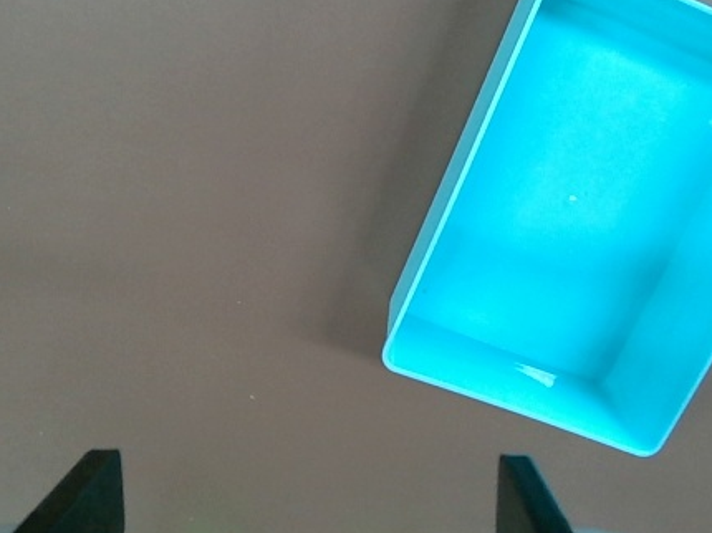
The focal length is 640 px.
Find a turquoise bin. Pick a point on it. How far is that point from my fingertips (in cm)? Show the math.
Where the fingertips would meet: at (316, 469), depth ~ 16.4 cm
Turquoise bin: at (649, 141), depth ~ 53.8 cm
Ahead = object depth - fingertip depth = 53.8 - 16.4 = 37.4 cm
Right of the fingertips ~ 25.7 cm
Down from the fingertips ~ -13.9 cm
Straight-line distance = sqrt(ahead**2 + right**2 + down**2) = sqrt(37.4**2 + 25.7**2 + (-13.9)**2) = 47.5 cm
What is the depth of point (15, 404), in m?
0.608
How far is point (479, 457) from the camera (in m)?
0.626
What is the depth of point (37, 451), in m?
0.622
